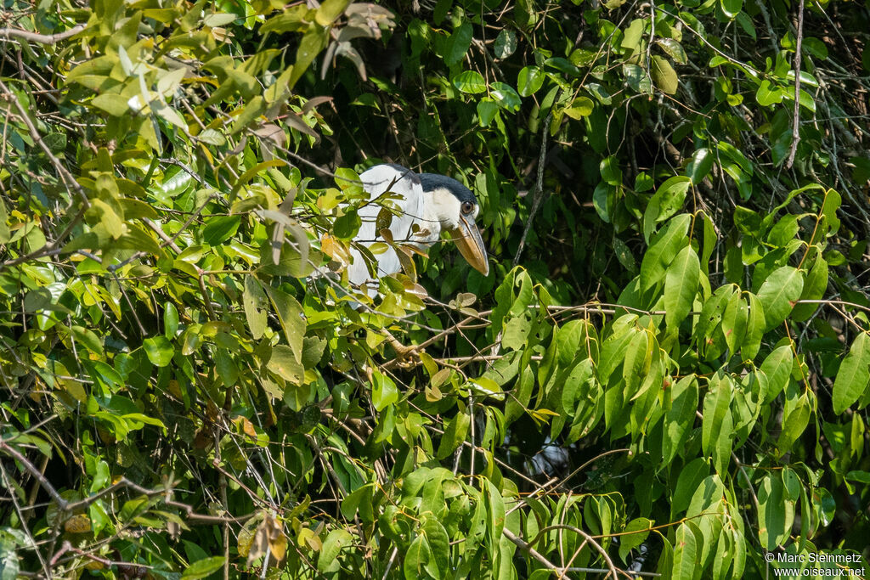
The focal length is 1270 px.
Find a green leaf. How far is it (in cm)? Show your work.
Location: (717, 420)
Edge pixels: (717, 470), (719, 375)
Span in pixels = sqrt((719 - 717)^2 + (470 - 375)^2) = 95 px
True span: about 12.0 cm
Distance = focal length * true span / span in pixels = 1270 * 12.0 / 95 = 160.4 cm
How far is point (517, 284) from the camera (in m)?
1.677
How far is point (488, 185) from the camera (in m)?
2.078
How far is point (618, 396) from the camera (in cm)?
159.1
